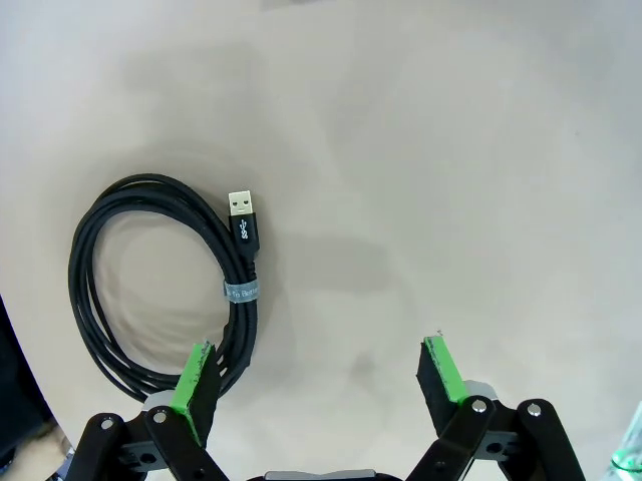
- i need the depth for the point at (473, 36)
Use centimetres.
- Approximately 15.9 centimeters.
- Depth reading at the USB plug located at (242, 213) in centimetres?
- Approximately 19.2 centimeters.
- How far into the scene is the point at (196, 282), counting from the camera in centimetres?
- Approximately 21.8 centimeters.
- If I drew a straight line from the point at (473, 36) to the point at (411, 33), how long would it be in centimetres?
- Approximately 3.4 centimeters.
- the camera and the point at (440, 181) less than 40 centimeters apart? Reply YES or NO.
- YES.
- Length of the straight line joining the point at (440, 181) and the USB plug located at (242, 213) in centimetres?
- Approximately 10.8 centimeters.
